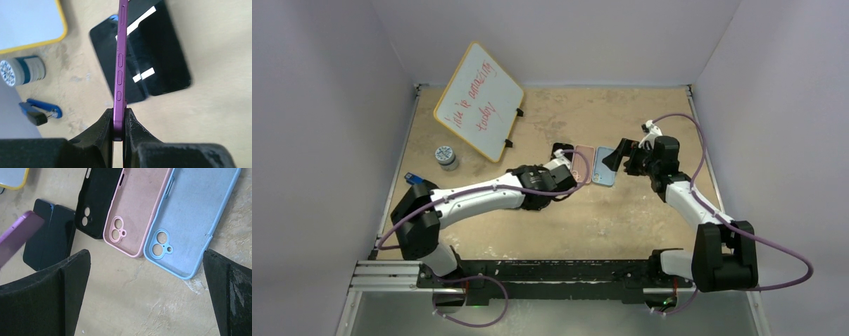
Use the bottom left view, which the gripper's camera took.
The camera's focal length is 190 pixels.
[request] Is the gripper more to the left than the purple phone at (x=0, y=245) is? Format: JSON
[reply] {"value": false}
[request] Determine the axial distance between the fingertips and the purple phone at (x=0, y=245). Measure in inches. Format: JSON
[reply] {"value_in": 2.9}
